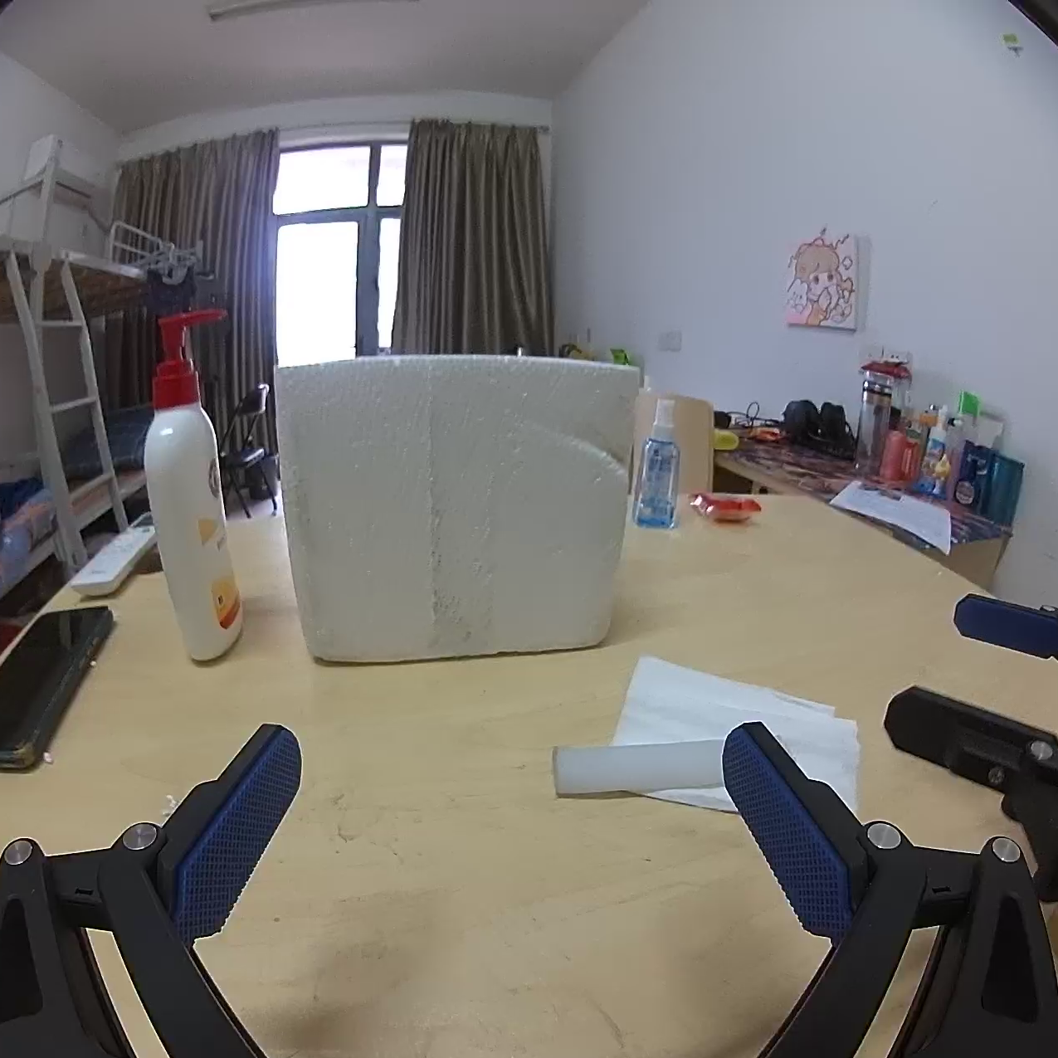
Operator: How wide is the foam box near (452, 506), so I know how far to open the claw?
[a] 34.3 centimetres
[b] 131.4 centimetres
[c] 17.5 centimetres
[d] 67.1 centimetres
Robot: c
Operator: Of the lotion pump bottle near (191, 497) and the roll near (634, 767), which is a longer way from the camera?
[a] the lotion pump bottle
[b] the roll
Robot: a
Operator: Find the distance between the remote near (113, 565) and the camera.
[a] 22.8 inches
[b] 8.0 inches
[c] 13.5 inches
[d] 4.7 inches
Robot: c
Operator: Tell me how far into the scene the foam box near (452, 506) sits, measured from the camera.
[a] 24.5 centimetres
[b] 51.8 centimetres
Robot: a
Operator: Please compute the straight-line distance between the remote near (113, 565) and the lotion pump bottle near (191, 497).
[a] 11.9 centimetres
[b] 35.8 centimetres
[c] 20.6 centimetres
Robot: c
